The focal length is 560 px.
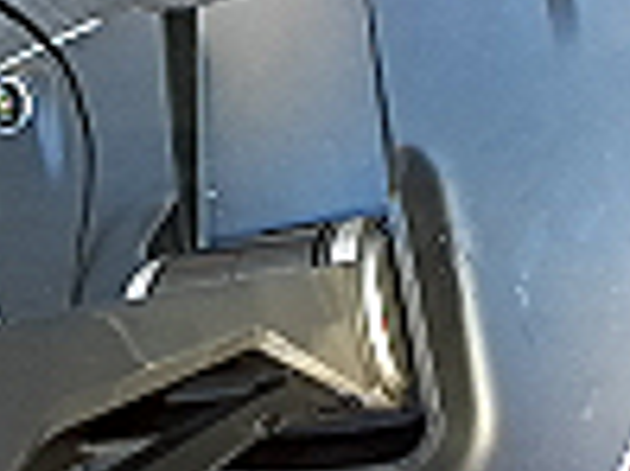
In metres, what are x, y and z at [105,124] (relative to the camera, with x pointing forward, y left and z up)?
(0.529, 0.192, 0.103)

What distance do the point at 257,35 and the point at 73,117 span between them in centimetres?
19.2

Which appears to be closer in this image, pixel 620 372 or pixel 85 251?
pixel 620 372

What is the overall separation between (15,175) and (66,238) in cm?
9.0

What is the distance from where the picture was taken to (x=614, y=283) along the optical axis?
0.357 meters

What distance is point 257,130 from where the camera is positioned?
1.661 feet

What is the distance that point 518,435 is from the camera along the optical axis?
372mm

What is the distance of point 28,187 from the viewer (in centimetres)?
56.0

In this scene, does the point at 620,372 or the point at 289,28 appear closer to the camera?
the point at 620,372

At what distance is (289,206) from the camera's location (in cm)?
48.2

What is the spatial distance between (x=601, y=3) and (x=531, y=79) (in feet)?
0.222

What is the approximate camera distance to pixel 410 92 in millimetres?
423

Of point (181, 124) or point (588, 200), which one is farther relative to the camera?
point (181, 124)

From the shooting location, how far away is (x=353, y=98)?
1.549ft

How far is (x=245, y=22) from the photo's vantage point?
529 mm

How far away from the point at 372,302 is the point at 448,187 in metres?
0.115

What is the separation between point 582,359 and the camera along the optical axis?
36.1 cm

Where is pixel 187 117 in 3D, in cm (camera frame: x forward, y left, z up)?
(52.3, 11.6, 10.8)

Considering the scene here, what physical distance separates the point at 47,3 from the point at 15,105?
1.421 feet

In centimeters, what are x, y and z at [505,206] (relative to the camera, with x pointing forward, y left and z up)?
(38.8, -13.6, 2.0)

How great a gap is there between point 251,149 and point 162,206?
9.3 cm
